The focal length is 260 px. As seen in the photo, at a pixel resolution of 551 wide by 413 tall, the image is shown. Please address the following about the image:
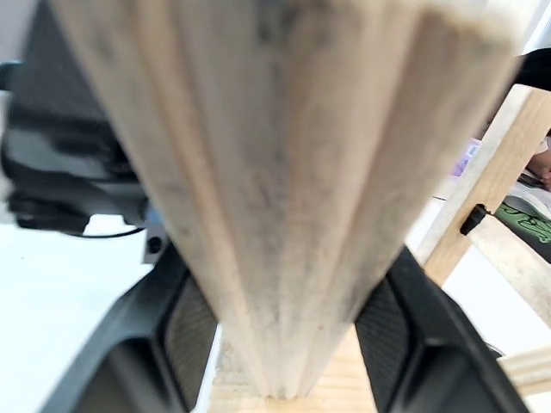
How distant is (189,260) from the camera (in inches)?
2.36

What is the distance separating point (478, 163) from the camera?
0.195m

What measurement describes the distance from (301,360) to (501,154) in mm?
199

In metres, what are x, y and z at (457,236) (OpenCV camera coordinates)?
(0.146, 0.012, 0.213)

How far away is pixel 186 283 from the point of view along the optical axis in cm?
6.1

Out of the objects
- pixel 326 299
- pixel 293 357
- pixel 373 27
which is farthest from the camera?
pixel 293 357

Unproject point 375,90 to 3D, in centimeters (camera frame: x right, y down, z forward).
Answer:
(1.5, -2.0, 4.0)

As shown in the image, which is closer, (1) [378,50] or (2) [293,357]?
(1) [378,50]

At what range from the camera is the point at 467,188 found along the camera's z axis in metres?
0.200

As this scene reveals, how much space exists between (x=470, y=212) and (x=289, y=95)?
0.223 metres

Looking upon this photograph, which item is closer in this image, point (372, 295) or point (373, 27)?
point (373, 27)

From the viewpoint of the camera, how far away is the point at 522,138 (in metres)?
0.176

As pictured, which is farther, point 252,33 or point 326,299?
point 326,299

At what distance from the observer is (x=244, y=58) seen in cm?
3.7

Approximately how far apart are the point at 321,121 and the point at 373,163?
1.2cm

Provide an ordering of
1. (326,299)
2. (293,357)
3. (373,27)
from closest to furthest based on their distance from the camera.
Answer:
(373,27) → (326,299) → (293,357)

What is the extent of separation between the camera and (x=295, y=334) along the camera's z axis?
2.98 inches

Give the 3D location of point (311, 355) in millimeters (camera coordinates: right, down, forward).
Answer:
(11, 46, 90)

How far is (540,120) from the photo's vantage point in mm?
169

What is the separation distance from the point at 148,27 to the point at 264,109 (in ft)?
0.064

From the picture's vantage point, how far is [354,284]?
62 mm

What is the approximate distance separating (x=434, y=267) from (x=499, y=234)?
56 mm

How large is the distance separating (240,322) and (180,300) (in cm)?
2.2
